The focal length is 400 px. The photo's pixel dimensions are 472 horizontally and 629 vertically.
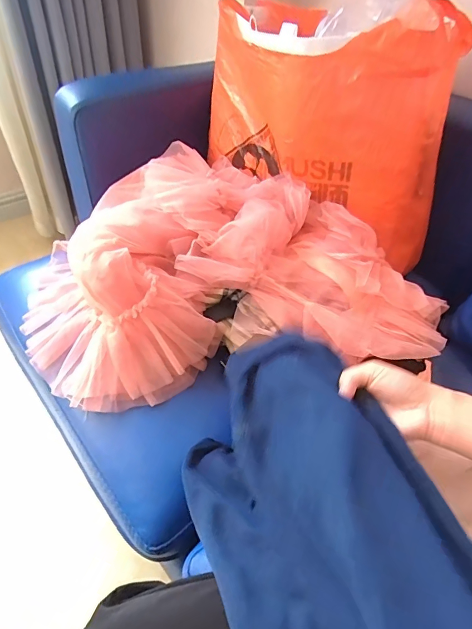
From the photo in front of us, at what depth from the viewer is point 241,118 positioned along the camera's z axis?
0.66m

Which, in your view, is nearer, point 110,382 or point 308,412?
point 308,412

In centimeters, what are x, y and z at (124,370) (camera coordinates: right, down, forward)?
(-13.4, 6.8, 47.8)

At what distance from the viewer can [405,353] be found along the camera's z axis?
1.625 feet

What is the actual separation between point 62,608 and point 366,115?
35.53 inches

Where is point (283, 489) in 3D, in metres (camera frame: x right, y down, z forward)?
(0.040, 0.149, 0.340)

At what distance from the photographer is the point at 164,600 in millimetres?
320

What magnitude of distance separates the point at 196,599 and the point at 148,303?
0.964ft

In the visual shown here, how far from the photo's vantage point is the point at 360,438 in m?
0.34

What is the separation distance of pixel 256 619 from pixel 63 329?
1.282ft

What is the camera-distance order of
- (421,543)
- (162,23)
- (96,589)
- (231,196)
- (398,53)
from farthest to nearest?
(162,23), (96,589), (231,196), (398,53), (421,543)

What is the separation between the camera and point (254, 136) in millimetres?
636

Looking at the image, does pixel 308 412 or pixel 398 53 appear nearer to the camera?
pixel 308 412

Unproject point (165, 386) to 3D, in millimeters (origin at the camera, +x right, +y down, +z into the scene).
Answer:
(-88, 89, 493)

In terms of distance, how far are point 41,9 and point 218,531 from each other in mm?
1122

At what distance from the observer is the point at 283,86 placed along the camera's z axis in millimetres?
510

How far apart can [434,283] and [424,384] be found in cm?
41.8

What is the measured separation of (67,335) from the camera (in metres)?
0.52

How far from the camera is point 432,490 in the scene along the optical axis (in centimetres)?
35.0

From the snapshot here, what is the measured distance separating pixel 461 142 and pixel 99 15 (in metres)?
0.90

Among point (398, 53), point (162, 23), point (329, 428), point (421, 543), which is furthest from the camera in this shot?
point (162, 23)

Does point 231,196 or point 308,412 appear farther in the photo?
point 231,196

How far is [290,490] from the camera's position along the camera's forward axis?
0.33 metres
